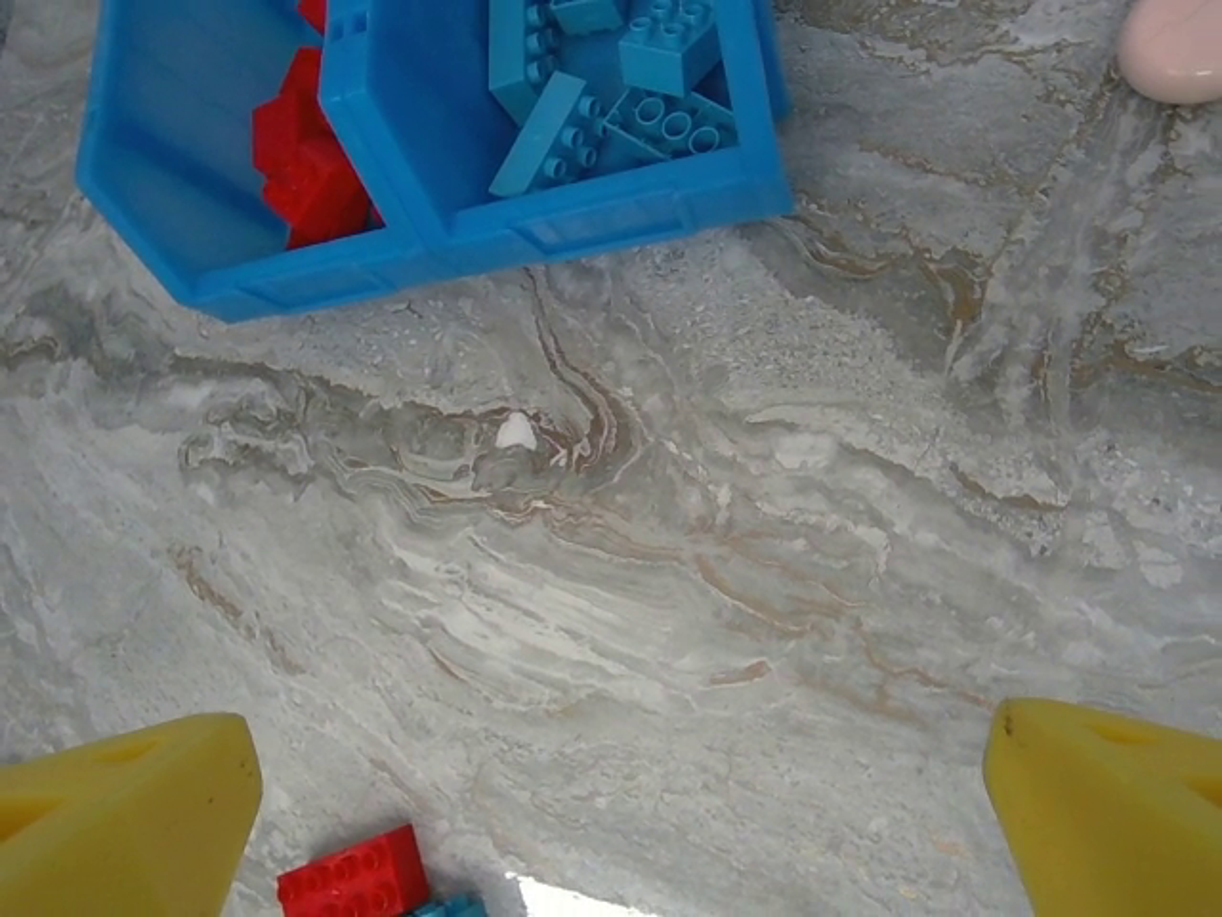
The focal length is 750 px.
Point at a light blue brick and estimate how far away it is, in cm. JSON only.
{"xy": [558, 142], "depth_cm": 33.5}
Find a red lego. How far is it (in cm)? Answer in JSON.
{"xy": [375, 877], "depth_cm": 31.5}
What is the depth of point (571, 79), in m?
0.336
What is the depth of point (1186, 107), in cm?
27.2
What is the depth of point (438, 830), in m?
0.329
